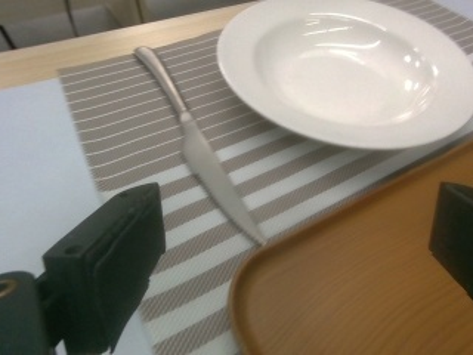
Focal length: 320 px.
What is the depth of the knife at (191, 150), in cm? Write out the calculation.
Real span ~ 1.9 cm
Edges: (183, 155), (206, 142)
Span in the image = sqrt((206 - 183)**2 + (155 - 142)**2) = 26 px
Depth = focal length * real span / span in the image = 320 * 1.9 / 26 = 23.4 cm
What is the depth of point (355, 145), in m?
0.201
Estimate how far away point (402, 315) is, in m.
0.168
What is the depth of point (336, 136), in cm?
20.8
